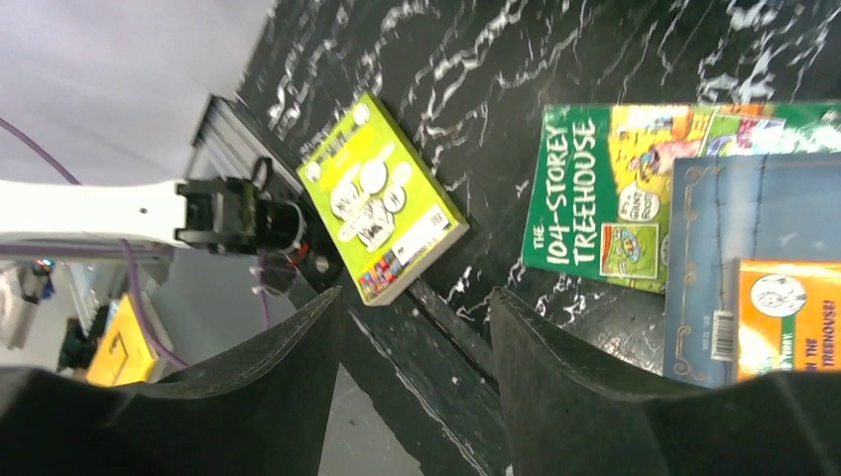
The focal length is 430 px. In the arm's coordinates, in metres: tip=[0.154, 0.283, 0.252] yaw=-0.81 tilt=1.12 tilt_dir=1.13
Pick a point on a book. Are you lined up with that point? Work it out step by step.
Book: pixel (395, 222)
Spot straight below the gripper: (588, 294)
Error right in the picture ≈ -0.178 m
Error up in the picture ≈ 0.074 m
Picture right, in the arm's axes = (cos(yaw), sin(yaw)) = (cos(-0.81), sin(-0.81)) = (0.689, -0.724)
Picture up, in the arm's axes = (-sin(yaw), cos(yaw)) = (0.724, 0.689)
Move = error right × picture right + error up × picture up = -0.178 × (0.689, -0.724) + 0.074 × (0.724, 0.689) = (-0.069, 0.180) m
Goal = tip + move = (0.154, 0.283) + (-0.069, 0.180) = (0.085, 0.463) m
Distance to move = √((-0.069)² + 0.180²) = 0.193 m
Lined up (within 0.02 m)? 0.193 ≥ 0.02, so no
